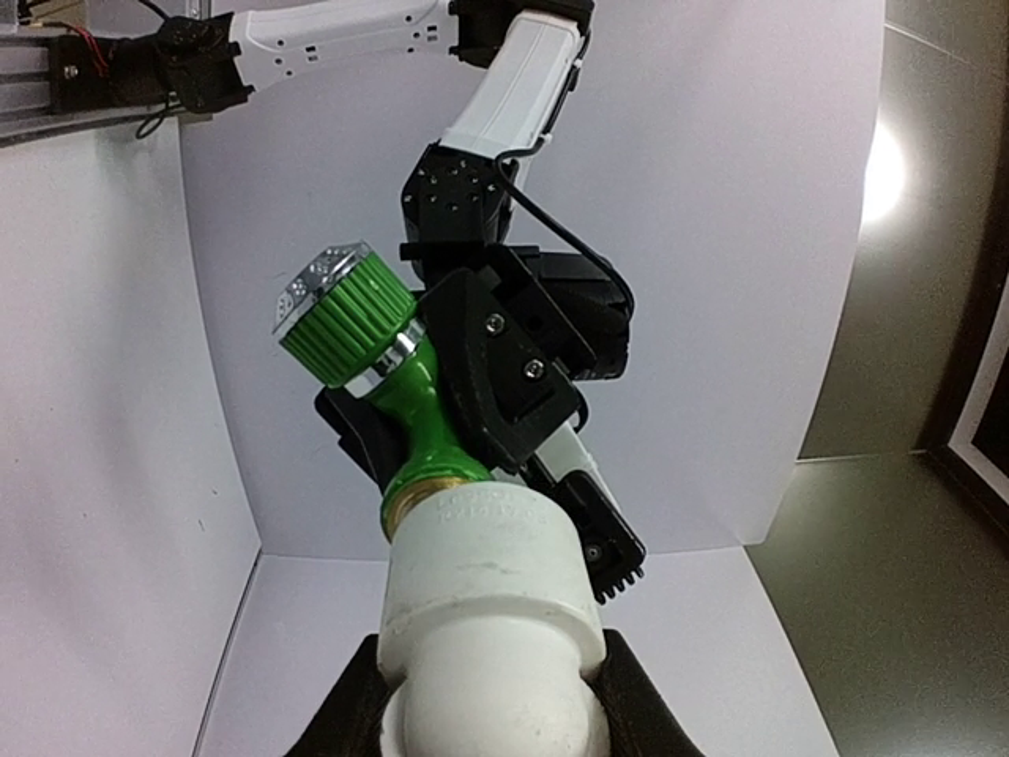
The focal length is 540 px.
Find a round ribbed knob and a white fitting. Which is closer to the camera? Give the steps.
Round ribbed knob: at (344, 308), depth ≈ 13.7 cm
White fitting: at (492, 645), depth ≈ 7.0 cm
Depths: 7.0 < 13.7
Closer to the camera: white fitting
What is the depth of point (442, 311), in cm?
17.3
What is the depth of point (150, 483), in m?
0.536
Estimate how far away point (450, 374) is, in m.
0.153
